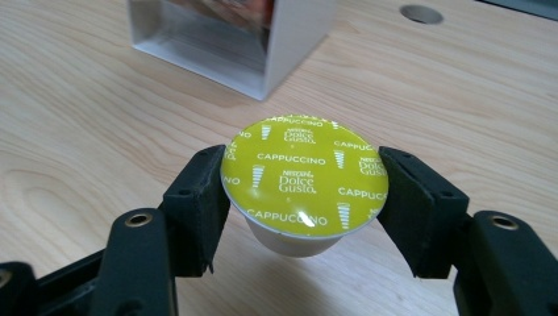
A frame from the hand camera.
Tell me the distance between the yellow foil lid @ column 304, row 174 and the white box @ column 194, row 41. Reply in plain English.
=> Straight-line distance, the yellow foil lid @ column 304, row 174 to the white box @ column 194, row 41: 228 mm.
Would a 25 mm slot accommodate the yellow foil lid @ column 304, row 174 widthwise?
=> no
hey which is further back, the white box @ column 194, row 41 or the yellow foil lid @ column 304, row 174
Use a full sentence.
=> Measured from the camera, the farther of the white box @ column 194, row 41 and the yellow foil lid @ column 304, row 174 is the white box.
